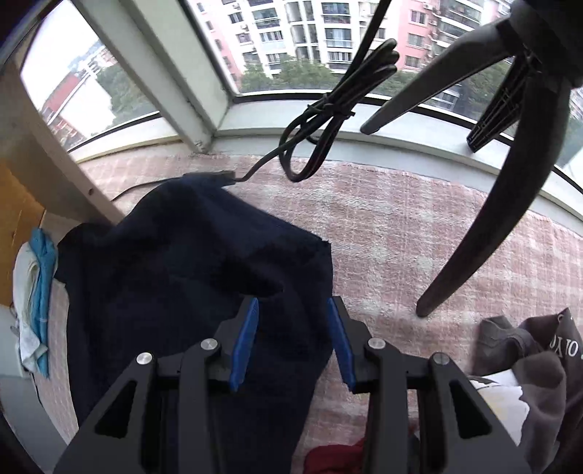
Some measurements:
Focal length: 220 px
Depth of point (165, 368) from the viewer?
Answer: 0.065 meters
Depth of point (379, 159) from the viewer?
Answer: 0.204 meters
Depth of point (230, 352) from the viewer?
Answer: 0.076 meters
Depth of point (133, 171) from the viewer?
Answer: 0.281 meters
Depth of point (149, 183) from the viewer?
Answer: 0.263 meters
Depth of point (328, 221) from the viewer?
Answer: 0.195 meters
